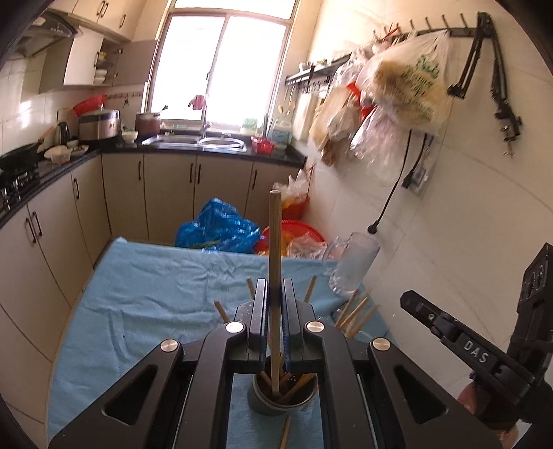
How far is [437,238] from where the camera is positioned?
44.7cm

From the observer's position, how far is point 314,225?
1186 mm

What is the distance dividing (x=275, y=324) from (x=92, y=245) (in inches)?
61.53

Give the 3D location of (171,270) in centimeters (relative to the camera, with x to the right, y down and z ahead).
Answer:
(-24.1, 9.5, 44.7)

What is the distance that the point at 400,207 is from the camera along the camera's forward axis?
1.931 ft

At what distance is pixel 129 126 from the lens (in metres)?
1.371

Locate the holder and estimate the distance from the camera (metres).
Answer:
(282, 397), 0.205 metres

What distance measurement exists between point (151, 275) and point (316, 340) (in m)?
0.454

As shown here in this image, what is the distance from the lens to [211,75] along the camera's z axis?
1410 mm

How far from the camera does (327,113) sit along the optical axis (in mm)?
931

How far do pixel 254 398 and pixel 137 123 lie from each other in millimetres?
1808

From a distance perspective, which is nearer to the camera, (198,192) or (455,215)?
(455,215)

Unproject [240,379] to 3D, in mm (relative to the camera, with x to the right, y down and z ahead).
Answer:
(-56, 244, 282)

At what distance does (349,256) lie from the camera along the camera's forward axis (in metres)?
0.478

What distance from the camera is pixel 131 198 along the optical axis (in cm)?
124.1

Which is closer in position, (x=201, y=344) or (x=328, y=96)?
(x=201, y=344)

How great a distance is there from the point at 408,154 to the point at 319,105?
2.415 feet

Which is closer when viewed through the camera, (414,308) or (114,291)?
(414,308)
